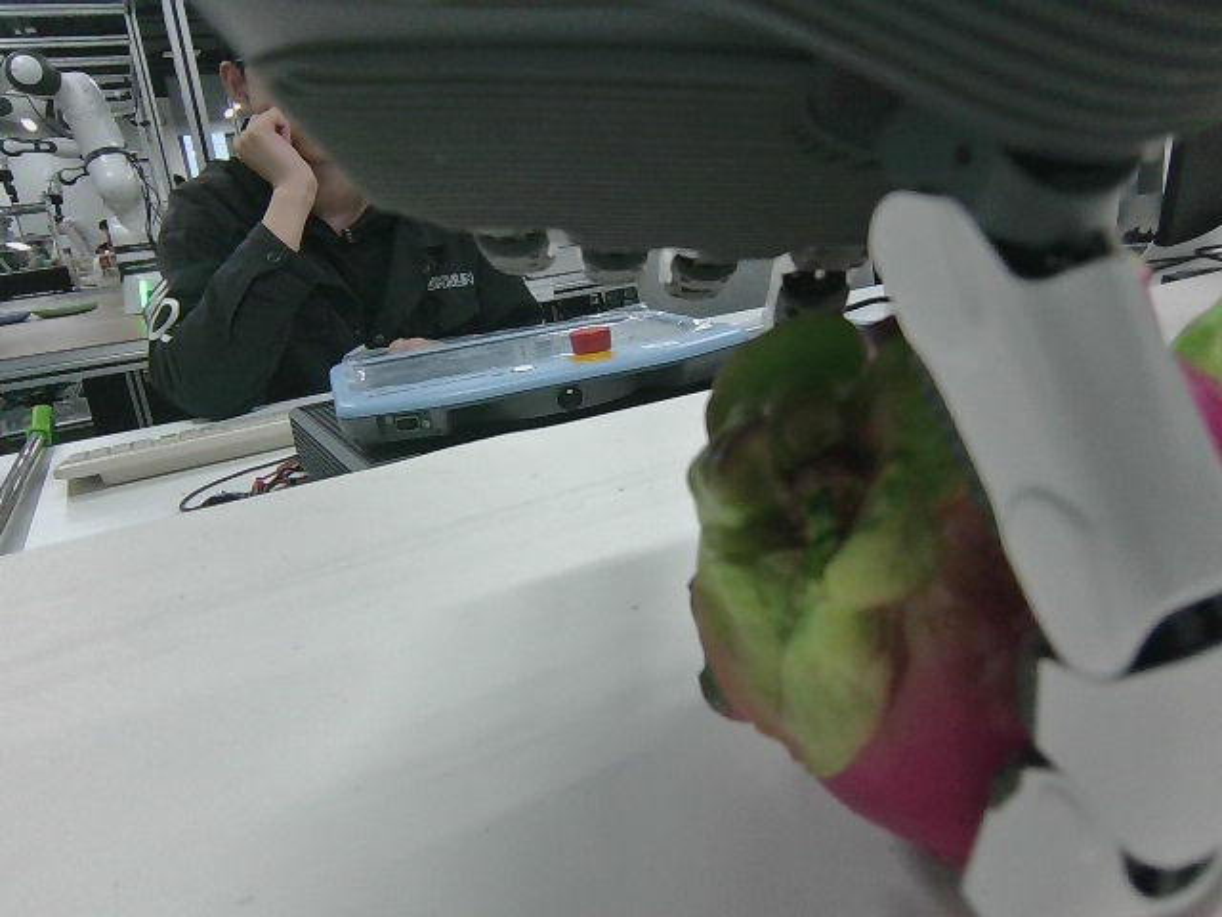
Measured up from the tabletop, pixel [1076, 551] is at 103mm.
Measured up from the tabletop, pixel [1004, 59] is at 142mm.
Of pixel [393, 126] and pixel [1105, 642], pixel [393, 126] is higher.
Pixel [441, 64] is 148mm above the tabletop.
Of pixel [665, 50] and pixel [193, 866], pixel [193, 866] is lower.
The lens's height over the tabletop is 138mm.
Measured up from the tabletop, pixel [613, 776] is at 0mm.
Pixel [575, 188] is 136mm above the tabletop.
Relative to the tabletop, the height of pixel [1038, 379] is 117mm.
